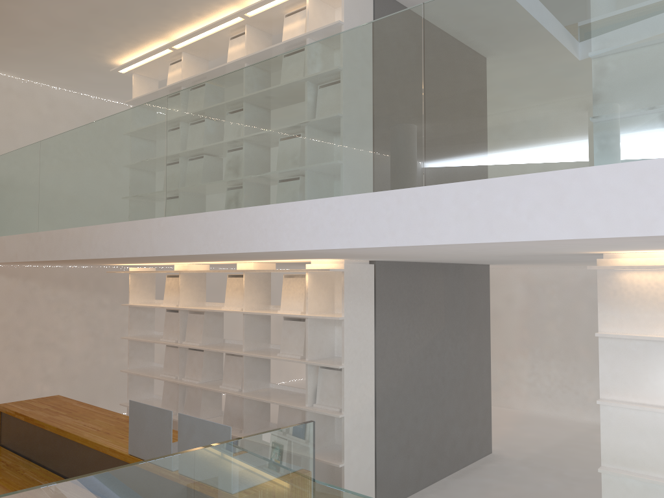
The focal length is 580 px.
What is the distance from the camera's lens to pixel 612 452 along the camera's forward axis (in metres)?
2.81

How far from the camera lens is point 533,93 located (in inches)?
79.1

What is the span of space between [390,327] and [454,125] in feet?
7.83

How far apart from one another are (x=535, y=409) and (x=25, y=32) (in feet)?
22.7

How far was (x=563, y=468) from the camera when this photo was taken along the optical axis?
5.12 m

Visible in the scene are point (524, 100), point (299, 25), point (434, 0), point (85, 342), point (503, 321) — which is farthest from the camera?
point (503, 321)

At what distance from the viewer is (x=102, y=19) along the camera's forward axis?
4.87m

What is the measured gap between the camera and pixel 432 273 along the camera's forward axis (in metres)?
4.83

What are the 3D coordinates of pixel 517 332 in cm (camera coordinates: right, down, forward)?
(239, 107, 740)

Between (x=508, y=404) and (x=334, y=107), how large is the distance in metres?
5.98

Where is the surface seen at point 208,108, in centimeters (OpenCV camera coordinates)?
(-69, -79, 323)

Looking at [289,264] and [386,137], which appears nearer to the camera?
[386,137]

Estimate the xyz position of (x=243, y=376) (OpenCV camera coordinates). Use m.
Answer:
(-0.72, 1.03, 4.65)

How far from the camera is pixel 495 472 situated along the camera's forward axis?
16.5 feet

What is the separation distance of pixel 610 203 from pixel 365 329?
2.56 meters

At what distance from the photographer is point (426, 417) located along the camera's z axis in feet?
15.4

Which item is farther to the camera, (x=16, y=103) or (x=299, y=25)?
(x=16, y=103)

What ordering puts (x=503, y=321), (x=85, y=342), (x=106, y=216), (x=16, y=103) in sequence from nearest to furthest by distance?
1. (x=106, y=216)
2. (x=16, y=103)
3. (x=85, y=342)
4. (x=503, y=321)

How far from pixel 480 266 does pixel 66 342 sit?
15.5 ft

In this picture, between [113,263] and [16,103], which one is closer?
[113,263]

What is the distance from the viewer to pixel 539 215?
1.87m

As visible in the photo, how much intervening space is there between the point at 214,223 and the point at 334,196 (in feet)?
2.42

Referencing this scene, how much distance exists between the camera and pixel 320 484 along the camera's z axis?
8.61ft
